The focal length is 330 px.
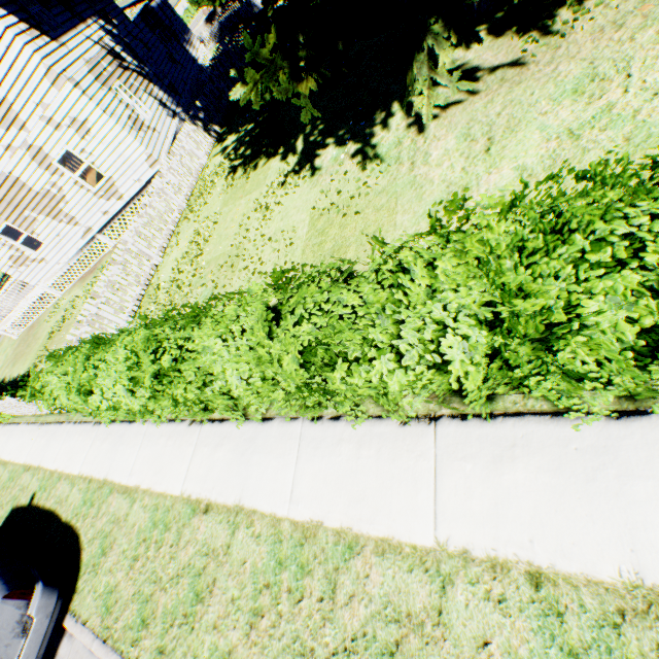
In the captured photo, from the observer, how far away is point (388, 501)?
3.33 metres

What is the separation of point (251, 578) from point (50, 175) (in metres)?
16.6

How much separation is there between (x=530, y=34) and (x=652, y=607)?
7621 millimetres

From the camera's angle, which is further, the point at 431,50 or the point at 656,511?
the point at 431,50

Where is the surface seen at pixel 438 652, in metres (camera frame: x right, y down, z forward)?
(0.86, 2.55, 2.60)

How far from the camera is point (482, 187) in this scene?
4.61 m

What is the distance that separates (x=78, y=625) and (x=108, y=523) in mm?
1362

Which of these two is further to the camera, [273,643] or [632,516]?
[273,643]

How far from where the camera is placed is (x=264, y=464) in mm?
4461

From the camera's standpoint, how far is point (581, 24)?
4949 mm

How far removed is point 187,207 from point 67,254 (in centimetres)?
869

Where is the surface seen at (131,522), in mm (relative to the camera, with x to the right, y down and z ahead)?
(-3313, 3227, 5508)

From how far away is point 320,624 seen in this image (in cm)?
317

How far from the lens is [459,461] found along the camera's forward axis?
313 centimetres

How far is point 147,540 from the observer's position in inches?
200

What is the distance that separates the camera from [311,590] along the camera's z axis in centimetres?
336

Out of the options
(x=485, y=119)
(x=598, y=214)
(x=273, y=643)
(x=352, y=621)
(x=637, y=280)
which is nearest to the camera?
(x=637, y=280)

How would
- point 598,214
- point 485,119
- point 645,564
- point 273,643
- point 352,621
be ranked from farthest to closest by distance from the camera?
point 485,119 > point 273,643 > point 352,621 > point 645,564 > point 598,214

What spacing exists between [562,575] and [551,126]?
16.7ft

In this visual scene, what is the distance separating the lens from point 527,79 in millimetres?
5059

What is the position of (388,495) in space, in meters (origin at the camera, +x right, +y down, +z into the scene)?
(0.60, 1.69, 3.36)

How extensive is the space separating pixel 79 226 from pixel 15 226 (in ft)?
8.26

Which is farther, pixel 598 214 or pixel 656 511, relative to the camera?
pixel 656 511
